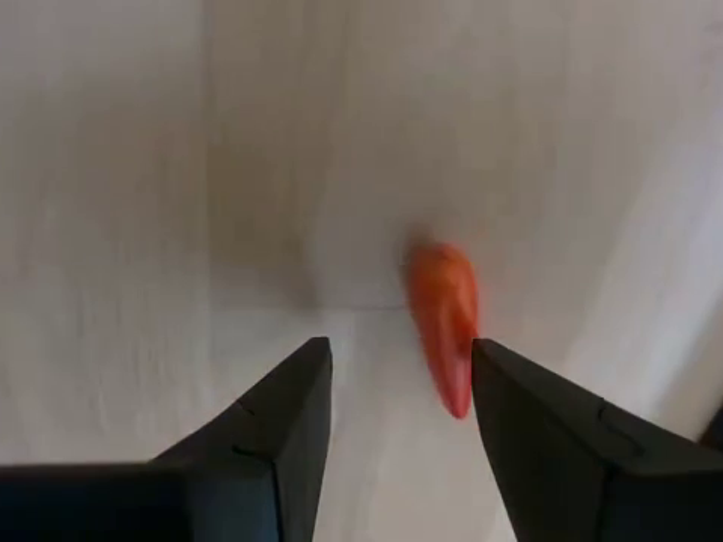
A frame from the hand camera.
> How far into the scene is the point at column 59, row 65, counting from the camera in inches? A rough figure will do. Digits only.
3
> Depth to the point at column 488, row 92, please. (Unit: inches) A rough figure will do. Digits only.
4
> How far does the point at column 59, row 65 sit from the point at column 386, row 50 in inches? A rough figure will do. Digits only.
2
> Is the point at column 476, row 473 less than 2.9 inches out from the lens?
no
